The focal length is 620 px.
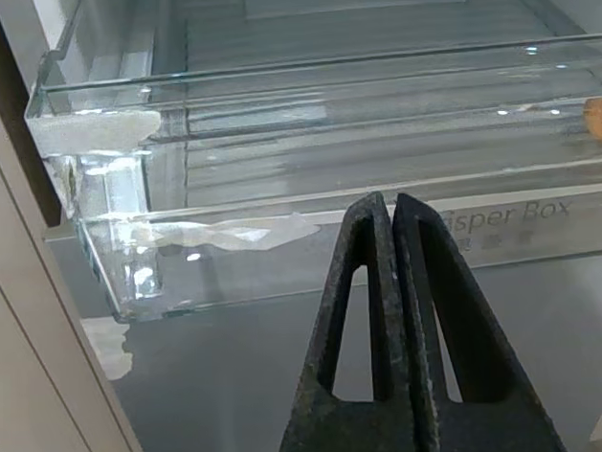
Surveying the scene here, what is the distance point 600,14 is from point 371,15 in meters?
0.221

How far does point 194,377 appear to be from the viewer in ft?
2.195

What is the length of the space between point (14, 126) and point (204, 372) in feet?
1.005

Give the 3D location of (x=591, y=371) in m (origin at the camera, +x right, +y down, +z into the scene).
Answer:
(0.359, 0.179, 0.734)

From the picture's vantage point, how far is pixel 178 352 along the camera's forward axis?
25.36 inches

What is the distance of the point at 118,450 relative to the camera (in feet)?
2.943

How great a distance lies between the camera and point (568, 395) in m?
0.757

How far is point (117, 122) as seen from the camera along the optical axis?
10.46 inches

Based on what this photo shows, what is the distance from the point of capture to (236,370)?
667 millimetres

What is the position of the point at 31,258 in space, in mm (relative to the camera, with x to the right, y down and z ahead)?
(-281, 34, 662)

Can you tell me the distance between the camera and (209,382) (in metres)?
0.676

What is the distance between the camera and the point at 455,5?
0.632m

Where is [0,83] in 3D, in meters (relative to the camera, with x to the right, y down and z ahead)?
(-0.255, -0.121, 0.541)

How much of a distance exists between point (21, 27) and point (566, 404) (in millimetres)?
731

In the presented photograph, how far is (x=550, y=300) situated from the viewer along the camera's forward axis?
0.632 metres
